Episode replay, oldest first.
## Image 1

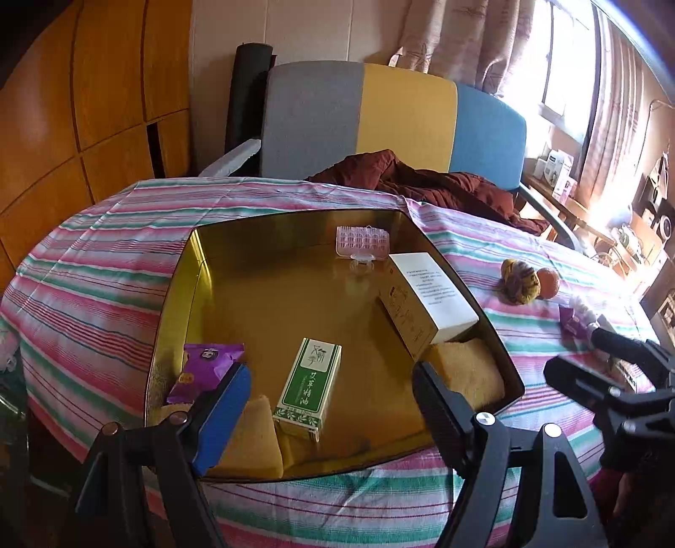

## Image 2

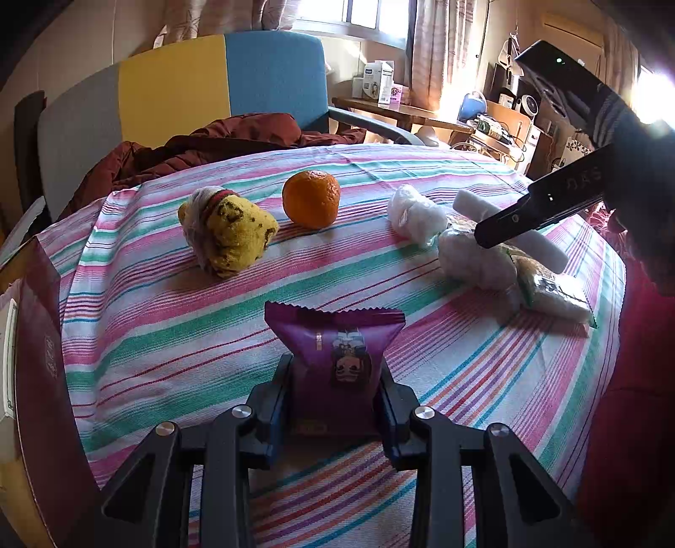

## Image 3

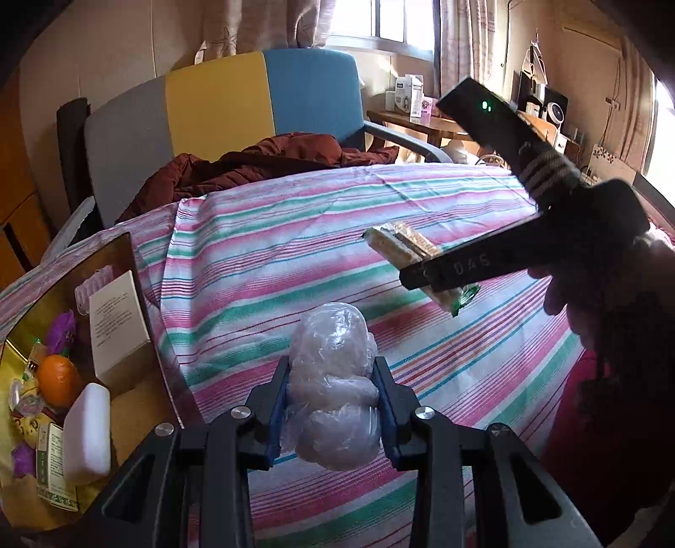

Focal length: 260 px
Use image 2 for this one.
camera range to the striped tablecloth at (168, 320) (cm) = 13.3
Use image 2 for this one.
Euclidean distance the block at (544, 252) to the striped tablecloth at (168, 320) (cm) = 25.0
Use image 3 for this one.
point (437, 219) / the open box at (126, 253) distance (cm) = 40.6
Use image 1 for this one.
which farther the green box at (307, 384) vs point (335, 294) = point (335, 294)
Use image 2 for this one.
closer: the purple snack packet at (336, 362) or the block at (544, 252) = purple snack packet
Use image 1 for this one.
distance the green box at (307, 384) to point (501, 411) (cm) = 14.3
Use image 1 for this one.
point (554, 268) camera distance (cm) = 39.2
